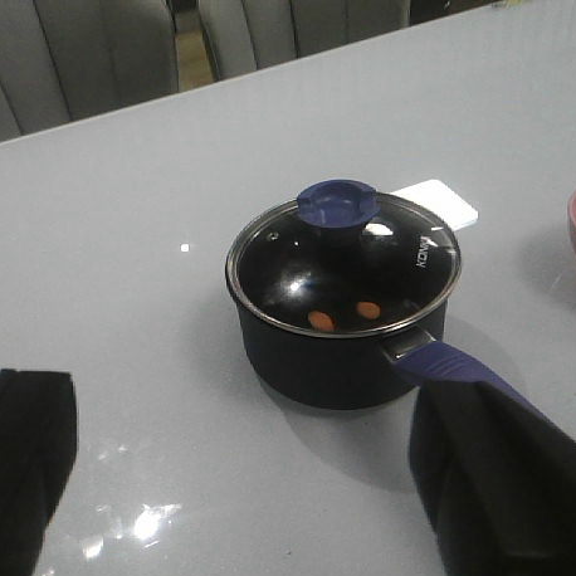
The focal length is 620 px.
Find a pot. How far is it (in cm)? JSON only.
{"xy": [322, 336], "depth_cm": 40.5}
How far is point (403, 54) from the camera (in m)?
0.959
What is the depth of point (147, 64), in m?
1.328
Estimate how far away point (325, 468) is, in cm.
42.9
